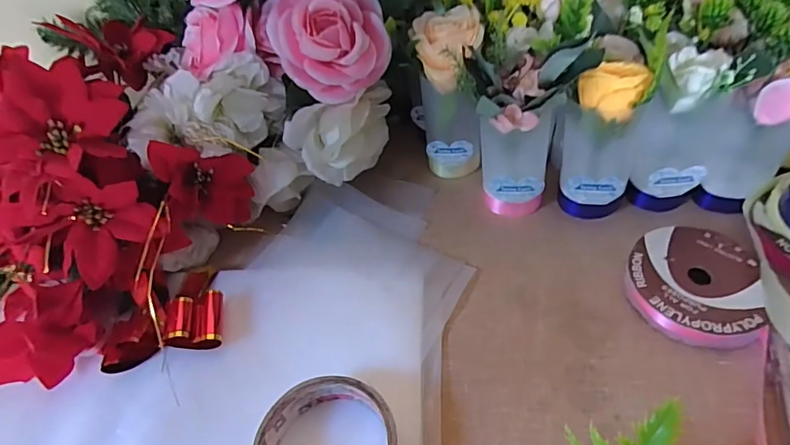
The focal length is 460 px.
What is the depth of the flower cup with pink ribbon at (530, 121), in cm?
38.7
